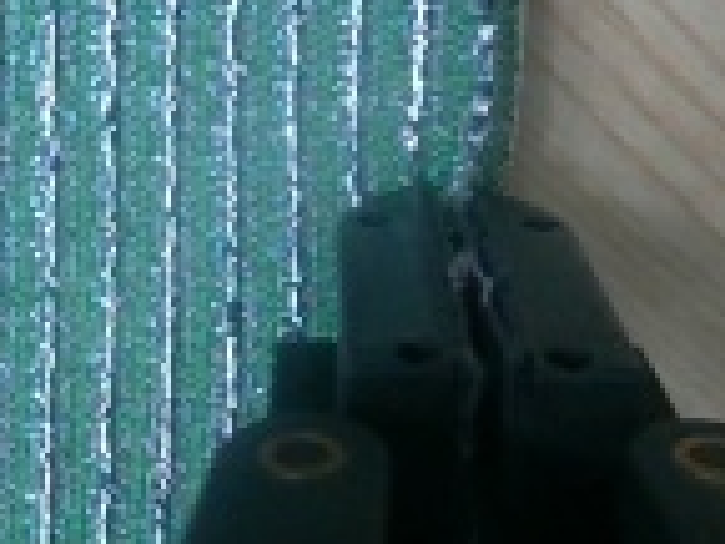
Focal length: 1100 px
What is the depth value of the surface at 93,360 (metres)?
Depth: 0.114 metres.
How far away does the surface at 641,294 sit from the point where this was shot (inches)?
About 4.6 inches.
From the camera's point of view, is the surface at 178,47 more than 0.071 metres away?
Yep
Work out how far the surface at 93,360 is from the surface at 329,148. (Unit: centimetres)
It comes to 3.4 centimetres.
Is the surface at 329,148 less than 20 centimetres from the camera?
Yep
